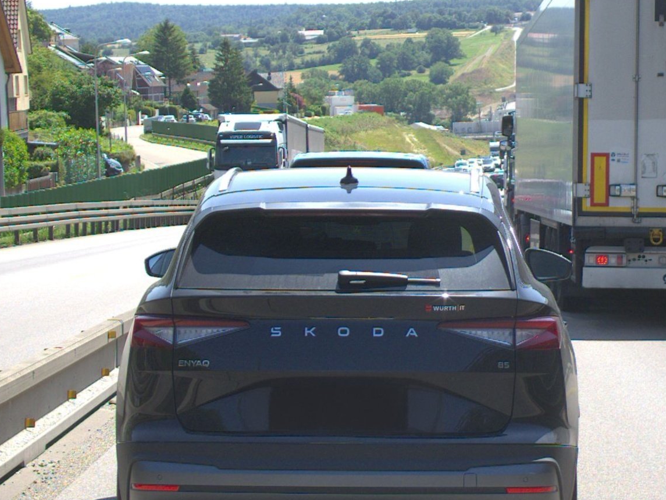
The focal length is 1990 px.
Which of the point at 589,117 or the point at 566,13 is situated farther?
the point at 566,13

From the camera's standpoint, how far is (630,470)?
10934mm

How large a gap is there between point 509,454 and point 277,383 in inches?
33.8

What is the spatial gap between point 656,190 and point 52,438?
34.6ft

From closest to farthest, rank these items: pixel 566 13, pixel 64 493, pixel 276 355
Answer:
pixel 276 355 → pixel 64 493 → pixel 566 13

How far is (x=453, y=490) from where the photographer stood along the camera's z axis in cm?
685

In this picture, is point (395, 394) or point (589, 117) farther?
point (589, 117)

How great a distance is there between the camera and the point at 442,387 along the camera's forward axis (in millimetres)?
6930

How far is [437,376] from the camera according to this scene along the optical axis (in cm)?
693

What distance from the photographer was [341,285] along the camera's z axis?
23.2 feet

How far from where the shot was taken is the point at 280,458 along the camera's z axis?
6.96m

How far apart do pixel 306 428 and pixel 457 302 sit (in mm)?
686

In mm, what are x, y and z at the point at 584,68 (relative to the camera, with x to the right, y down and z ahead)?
(2803, -2013, 22152)

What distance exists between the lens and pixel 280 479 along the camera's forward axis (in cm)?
704

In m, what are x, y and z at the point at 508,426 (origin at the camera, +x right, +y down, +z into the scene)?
(0.62, 0.62, 7.06)

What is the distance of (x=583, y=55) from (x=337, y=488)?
1615cm

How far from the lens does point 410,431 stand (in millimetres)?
6961

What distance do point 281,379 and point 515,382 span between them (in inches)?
32.2

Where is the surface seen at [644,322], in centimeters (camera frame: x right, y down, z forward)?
(348, 80, 2217)

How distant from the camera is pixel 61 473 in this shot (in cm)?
1097

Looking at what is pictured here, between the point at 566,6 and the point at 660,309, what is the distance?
4093 mm

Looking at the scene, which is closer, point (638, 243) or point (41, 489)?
point (41, 489)

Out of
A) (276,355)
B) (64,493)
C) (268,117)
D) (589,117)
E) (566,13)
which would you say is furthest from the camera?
(268,117)
